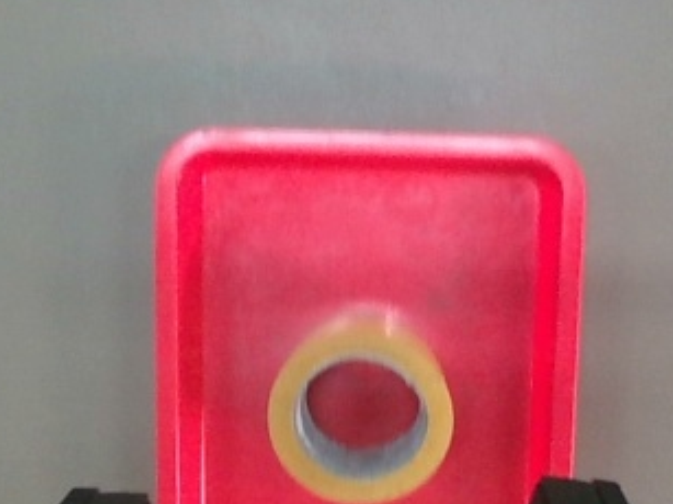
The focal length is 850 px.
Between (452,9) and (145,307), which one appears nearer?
(452,9)

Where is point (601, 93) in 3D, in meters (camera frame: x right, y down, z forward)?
(0.170, -0.102, 0.531)

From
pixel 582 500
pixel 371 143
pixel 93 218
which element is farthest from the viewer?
pixel 93 218

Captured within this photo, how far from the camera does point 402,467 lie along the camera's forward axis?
0.53m

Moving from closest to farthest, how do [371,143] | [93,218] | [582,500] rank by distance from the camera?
[582,500] < [371,143] < [93,218]

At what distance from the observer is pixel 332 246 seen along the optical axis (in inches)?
21.92

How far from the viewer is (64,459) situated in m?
0.59

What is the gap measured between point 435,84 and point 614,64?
116 millimetres

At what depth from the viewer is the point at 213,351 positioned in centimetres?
57.0

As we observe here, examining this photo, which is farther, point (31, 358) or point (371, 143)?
point (31, 358)

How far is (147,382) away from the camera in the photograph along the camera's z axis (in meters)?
0.58

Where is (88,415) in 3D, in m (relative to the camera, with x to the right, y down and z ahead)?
(-0.165, 0.109, 0.582)

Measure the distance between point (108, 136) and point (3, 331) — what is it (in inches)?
5.85

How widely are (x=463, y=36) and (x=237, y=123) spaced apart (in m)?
0.15

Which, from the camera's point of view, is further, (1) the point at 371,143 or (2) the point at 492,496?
(2) the point at 492,496

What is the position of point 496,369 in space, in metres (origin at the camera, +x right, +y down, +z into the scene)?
(0.106, 0.078, 0.558)

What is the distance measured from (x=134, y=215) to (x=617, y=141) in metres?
0.32

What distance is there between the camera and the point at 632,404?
55.4cm

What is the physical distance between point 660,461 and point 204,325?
31.7 centimetres

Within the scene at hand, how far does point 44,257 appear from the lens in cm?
57.1

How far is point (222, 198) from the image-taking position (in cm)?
55.7

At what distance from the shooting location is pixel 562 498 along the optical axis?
0.19 metres

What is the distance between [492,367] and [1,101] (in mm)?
363
